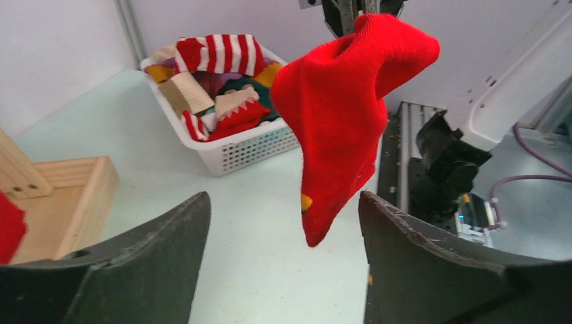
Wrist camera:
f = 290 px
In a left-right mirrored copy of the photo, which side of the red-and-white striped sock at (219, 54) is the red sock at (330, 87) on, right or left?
left
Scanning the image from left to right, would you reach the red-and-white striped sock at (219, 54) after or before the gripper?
before
